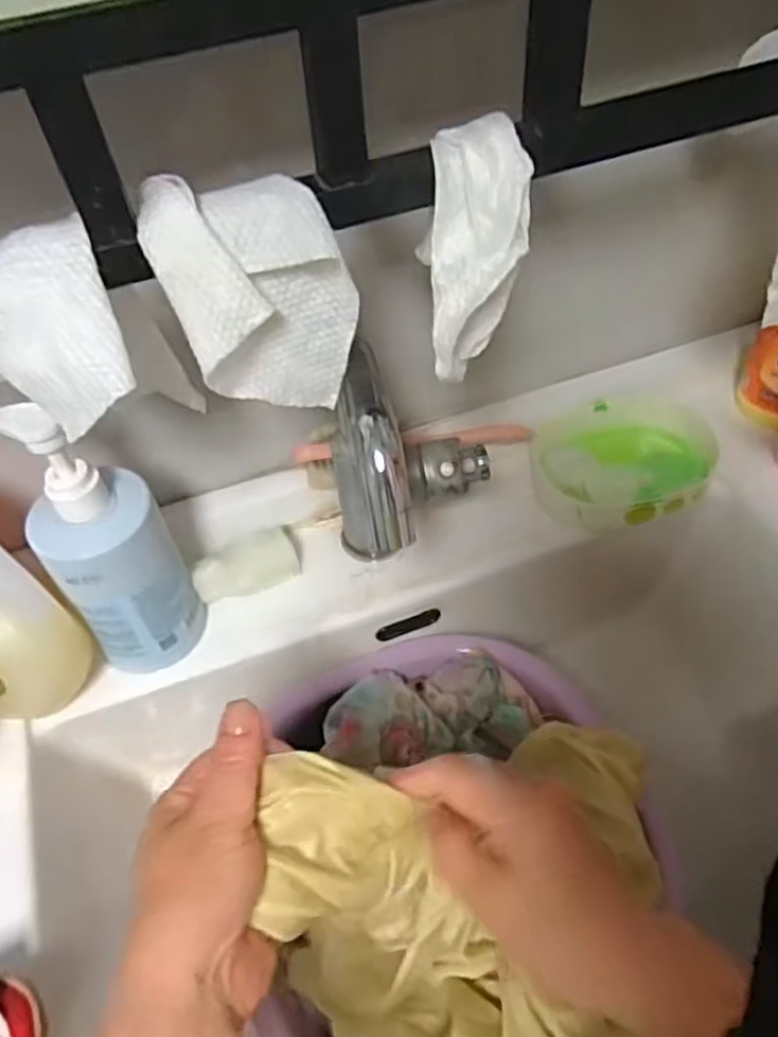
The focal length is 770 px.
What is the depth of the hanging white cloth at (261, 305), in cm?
34.1
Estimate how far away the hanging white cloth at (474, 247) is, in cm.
34.7
